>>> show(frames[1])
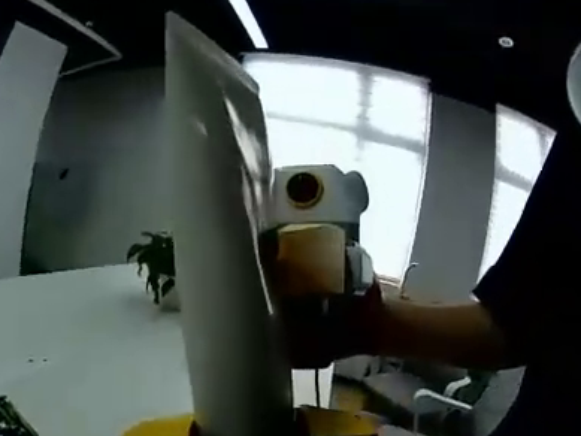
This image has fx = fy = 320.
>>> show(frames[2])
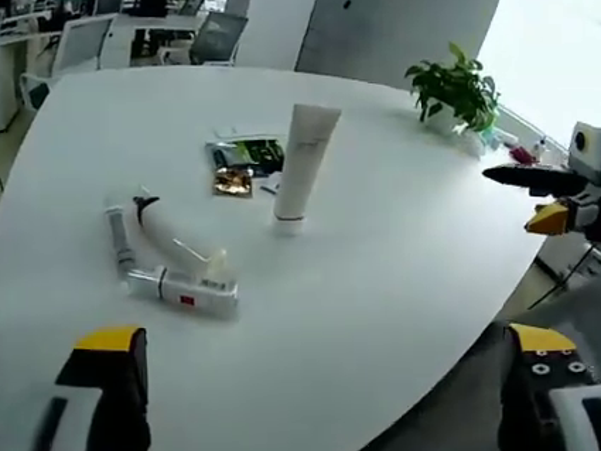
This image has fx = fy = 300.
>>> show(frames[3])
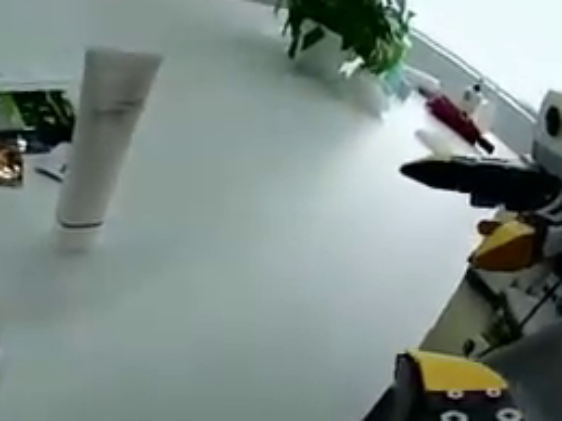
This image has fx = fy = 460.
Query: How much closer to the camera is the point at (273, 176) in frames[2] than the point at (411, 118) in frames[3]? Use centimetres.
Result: 78 centimetres.
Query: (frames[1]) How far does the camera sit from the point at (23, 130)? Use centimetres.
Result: 203 centimetres.
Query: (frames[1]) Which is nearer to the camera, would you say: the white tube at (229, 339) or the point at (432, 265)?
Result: The white tube at (229, 339).
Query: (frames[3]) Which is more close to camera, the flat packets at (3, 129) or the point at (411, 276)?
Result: The flat packets at (3, 129).
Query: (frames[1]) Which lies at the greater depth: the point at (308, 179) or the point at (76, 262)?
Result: The point at (76, 262).
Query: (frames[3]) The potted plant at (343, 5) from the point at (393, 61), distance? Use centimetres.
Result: 25 centimetres.
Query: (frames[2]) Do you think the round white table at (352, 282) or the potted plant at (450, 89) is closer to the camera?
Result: The round white table.
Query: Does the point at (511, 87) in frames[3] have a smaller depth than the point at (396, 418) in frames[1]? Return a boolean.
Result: False
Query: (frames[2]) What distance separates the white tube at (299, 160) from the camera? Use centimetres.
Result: 34 centimetres.
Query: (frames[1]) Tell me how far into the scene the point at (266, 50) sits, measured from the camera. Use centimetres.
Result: 268 centimetres.
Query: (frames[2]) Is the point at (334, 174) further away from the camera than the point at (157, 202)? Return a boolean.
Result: True
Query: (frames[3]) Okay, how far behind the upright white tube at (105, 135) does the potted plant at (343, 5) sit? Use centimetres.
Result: 72 centimetres.
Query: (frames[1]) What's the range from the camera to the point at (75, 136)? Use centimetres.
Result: 286 centimetres.
